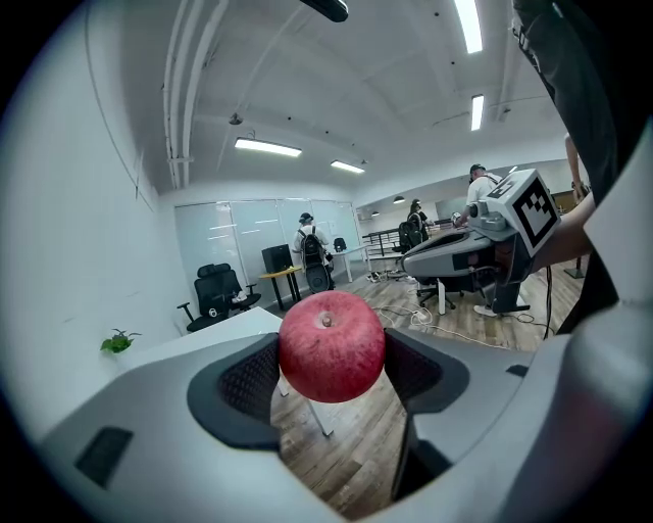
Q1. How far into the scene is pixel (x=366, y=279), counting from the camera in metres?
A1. 3.66 metres

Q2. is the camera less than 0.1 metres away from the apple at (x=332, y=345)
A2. Yes

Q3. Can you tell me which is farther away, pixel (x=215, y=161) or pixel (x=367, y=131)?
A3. Pixel (x=367, y=131)

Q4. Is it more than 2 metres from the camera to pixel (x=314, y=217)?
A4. Yes

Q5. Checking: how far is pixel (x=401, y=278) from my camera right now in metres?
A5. 3.09 metres

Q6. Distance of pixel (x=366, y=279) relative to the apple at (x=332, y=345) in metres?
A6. 3.73 metres

